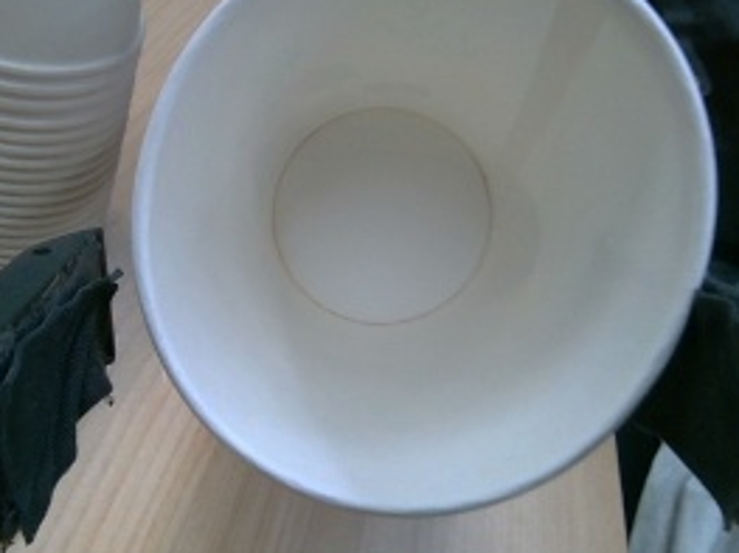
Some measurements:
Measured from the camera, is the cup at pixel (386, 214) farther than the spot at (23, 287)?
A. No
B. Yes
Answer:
B
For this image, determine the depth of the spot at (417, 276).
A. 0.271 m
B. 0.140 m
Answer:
B
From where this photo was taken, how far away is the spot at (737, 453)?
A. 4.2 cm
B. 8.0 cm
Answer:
B
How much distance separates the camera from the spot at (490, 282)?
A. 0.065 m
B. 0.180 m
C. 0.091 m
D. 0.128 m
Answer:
D
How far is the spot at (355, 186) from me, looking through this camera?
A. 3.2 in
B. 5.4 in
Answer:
B
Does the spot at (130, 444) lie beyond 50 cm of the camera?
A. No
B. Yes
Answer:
A
